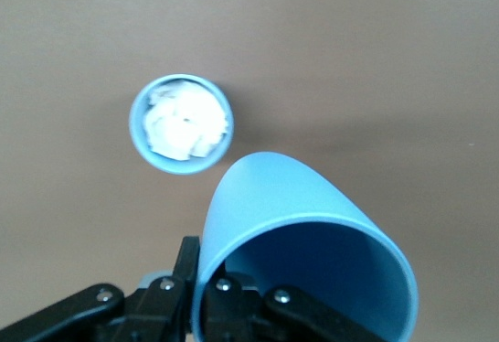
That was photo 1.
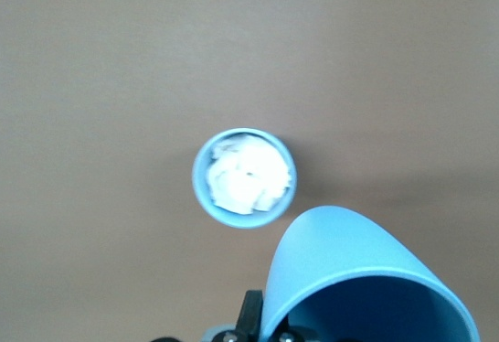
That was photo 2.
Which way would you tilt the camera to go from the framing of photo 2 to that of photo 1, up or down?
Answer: Down
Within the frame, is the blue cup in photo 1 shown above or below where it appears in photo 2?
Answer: Above
